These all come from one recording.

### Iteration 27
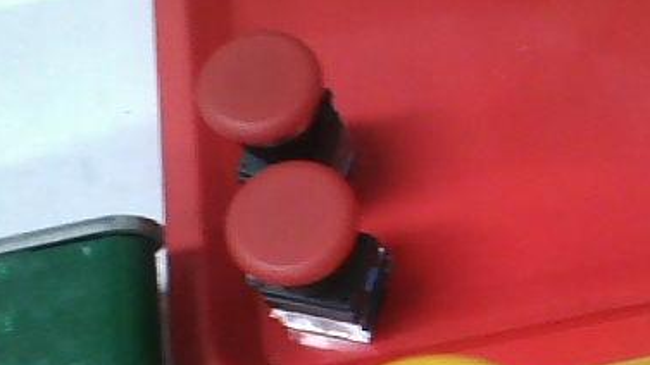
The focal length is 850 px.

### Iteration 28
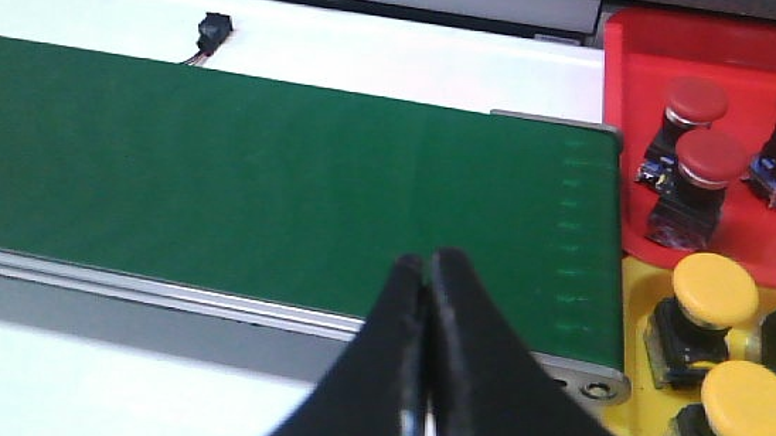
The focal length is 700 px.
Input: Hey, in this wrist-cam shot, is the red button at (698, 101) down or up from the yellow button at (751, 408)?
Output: up
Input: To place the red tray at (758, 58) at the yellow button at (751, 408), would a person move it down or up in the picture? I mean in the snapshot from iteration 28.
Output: down
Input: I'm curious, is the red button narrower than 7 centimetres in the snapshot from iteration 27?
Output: yep
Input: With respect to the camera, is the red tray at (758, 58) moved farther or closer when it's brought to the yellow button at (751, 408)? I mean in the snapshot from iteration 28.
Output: closer
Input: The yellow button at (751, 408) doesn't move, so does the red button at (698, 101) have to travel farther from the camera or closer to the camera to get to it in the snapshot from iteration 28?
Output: closer
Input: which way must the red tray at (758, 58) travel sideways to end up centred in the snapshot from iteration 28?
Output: left
